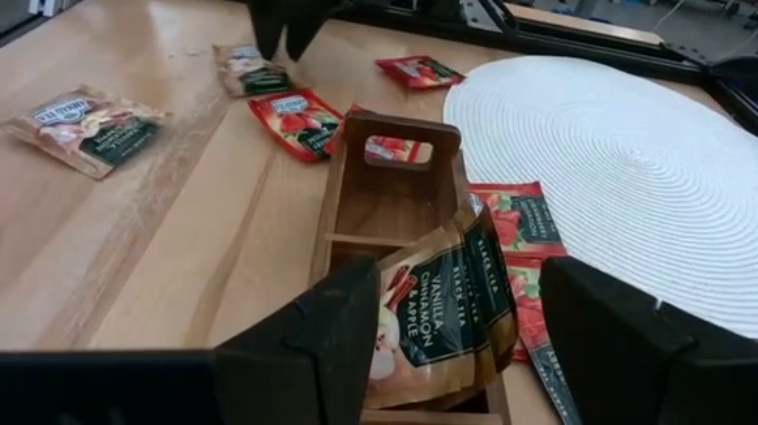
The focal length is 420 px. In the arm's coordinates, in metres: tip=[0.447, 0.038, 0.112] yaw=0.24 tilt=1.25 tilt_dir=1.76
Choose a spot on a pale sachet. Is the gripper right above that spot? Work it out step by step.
Pale sachet: at (444, 308)
Going straight down, the gripper lands at: (420, 375)
Error right in the image ≈ 0.007 m
Error up in the image ≈ 0.020 m
Image right, in the arm's axes = (cos(yaw), sin(yaw)) = (cos(0.24), sin(0.24)) = (0.971, 0.238)
Image up, in the arm's axes = (-sin(yaw), cos(yaw)) = (-0.238, 0.971)
Move = error right × image right + error up × image up = 0.007 × (0.971, 0.238) + 0.020 × (-0.238, 0.971) = (0.002, 0.021) m
New position = tip + move = (0.447, 0.038) + (0.002, 0.021) = (0.449, 0.059) m
Distance to move = √(0.002² + 0.021²) = 0.021 m
Lined up (within 0.02 m)? 0.021 ≥ 0.02, so no
